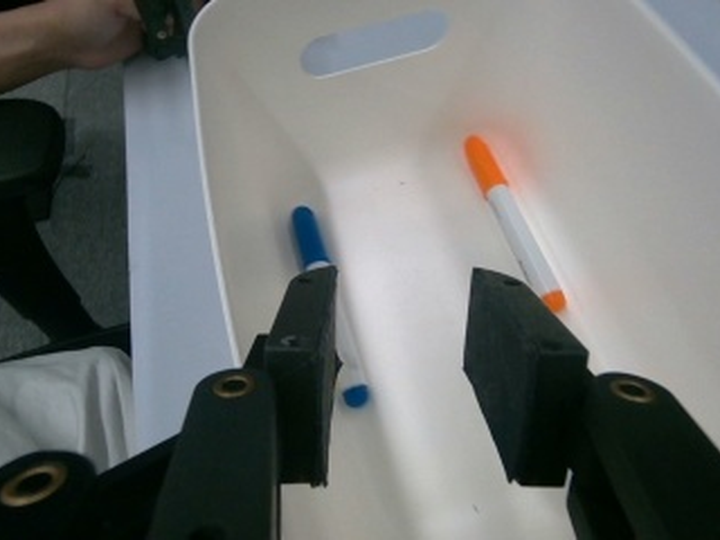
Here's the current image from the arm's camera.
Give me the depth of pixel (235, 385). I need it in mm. ~71 mm
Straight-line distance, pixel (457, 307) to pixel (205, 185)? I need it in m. ~0.178 m
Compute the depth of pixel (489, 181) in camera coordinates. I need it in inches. ~12.6 in
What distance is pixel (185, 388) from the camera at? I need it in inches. ~11.3 in
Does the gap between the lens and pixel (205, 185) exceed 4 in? Yes
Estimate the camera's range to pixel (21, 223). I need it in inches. ~16.8 in
